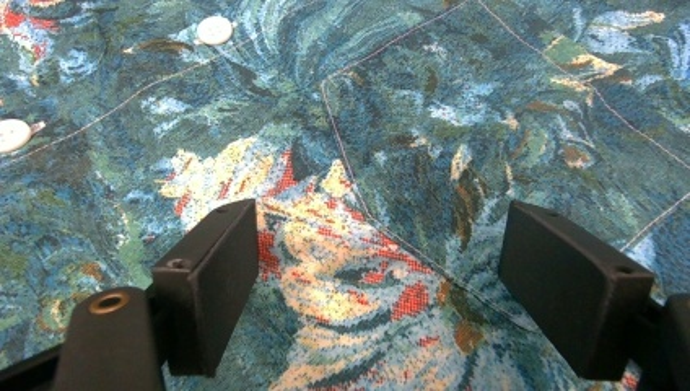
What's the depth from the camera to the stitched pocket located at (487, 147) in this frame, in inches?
The stitched pocket located at (487, 147) sits about 4.9 in away.
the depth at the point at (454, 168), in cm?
It's roughly 11.7 cm from the lens.
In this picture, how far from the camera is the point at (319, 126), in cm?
12.7 cm or so.
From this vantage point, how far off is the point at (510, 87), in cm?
Approximately 13.8 cm.
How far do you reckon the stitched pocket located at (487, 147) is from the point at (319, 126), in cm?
I'd say 6.0 cm.
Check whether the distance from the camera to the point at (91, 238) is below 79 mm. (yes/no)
No
